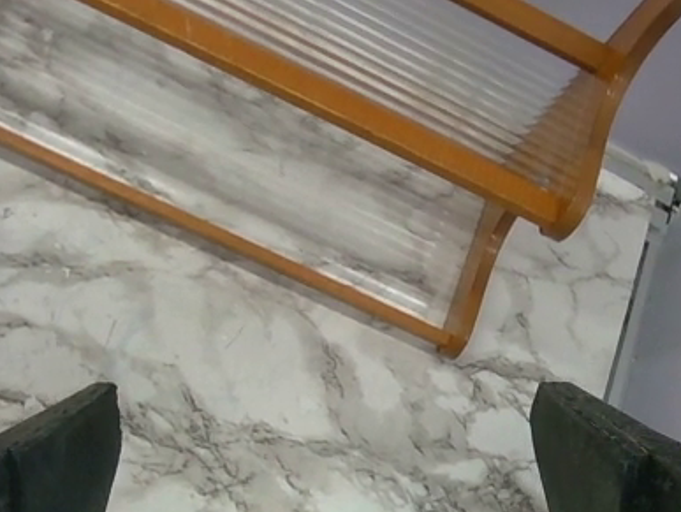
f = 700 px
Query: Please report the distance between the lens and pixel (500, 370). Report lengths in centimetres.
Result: Measured from the camera, pixel (500, 370) is 52.5 cm away.
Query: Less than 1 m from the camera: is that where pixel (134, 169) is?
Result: Yes.
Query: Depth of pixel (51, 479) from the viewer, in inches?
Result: The range from the camera to pixel (51, 479) is 4.4 in.
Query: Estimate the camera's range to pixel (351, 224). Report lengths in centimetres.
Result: From the viewpoint of this photo, pixel (351, 224) is 54.2 cm away.
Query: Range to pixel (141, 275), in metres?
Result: In this image, the depth of pixel (141, 275) is roughly 0.487 m.
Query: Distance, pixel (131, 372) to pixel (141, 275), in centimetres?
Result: The segment joining pixel (131, 372) and pixel (141, 275) has a length of 6.9 cm.
